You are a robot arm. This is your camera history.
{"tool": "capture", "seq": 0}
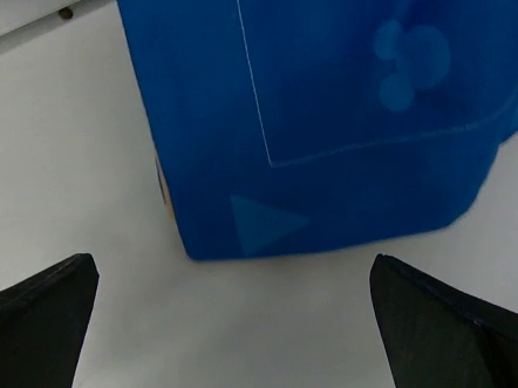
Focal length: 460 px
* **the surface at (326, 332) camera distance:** 225 mm
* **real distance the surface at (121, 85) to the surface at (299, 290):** 132 mm
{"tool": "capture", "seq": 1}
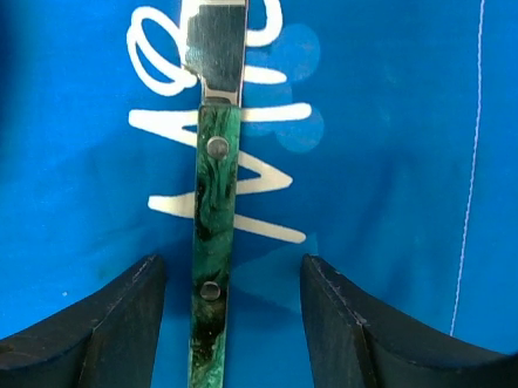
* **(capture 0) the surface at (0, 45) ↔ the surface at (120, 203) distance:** 98 mm
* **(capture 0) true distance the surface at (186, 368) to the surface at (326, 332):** 69 mm
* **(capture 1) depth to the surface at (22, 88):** 125 mm
